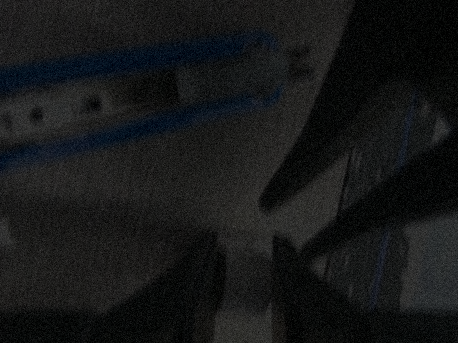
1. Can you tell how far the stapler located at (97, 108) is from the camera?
133mm
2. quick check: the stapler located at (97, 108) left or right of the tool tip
left
